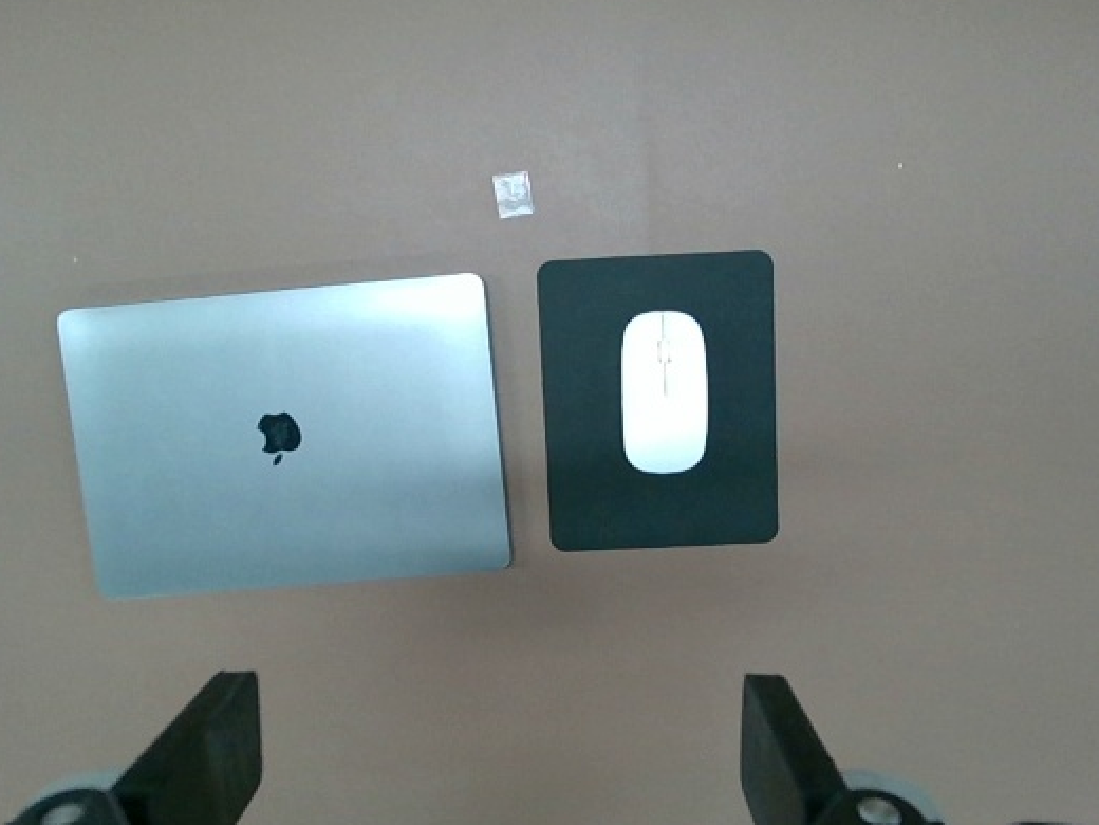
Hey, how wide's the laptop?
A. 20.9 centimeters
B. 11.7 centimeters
A. 20.9 centimeters
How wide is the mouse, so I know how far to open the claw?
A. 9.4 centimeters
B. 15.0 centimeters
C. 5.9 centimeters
C. 5.9 centimeters
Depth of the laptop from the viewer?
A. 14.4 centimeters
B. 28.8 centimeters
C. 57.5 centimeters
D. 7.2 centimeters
C. 57.5 centimeters
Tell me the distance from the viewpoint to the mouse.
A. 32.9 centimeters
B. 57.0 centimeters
B. 57.0 centimeters
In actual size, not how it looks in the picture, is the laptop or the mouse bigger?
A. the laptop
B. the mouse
A. the laptop
